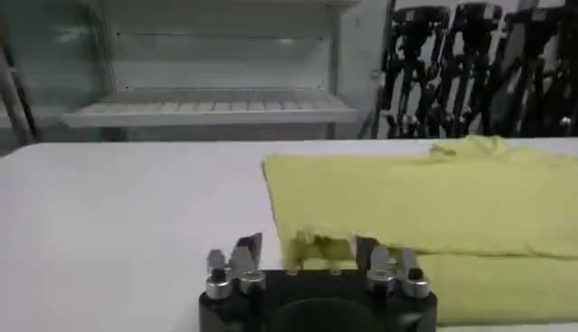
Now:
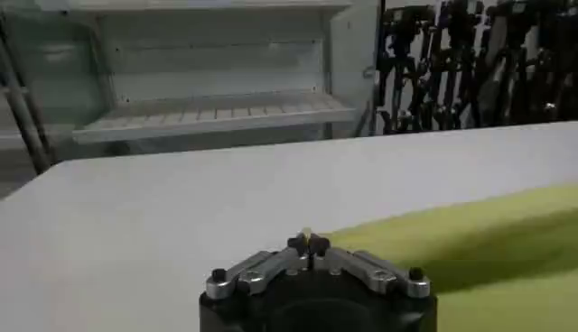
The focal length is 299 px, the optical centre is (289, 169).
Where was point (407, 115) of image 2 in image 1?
[413, 120]
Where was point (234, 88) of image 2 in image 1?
[237, 82]
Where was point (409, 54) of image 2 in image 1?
[419, 57]
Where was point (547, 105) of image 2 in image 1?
[563, 119]
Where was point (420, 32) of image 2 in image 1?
[432, 35]
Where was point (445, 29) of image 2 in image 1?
[459, 33]
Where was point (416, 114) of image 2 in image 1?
[423, 120]
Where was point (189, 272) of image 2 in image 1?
[133, 280]
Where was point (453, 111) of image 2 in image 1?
[462, 120]
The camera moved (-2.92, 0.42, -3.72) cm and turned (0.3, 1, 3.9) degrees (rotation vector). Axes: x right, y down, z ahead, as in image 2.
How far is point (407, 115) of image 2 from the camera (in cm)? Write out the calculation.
Same point in image 1: (413, 120)
Lens distortion: small
Without the rotation = (413, 120) rotated by (-0.3, -1, -3.9) degrees = (403, 114)
Parallax in x = 403 - 407 = -4 px, too small to triangulate
Estimated depth ≈ 116.2 cm
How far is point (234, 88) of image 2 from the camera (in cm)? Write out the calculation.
Same point in image 1: (237, 82)
Lens distortion: small
Without the rotation = (237, 82) rotated by (-0.3, -1, -3.9) degrees = (226, 87)
Parallax in x = 226 - 234 = -8 px, too small to triangulate
Estimated depth ≈ 129.1 cm
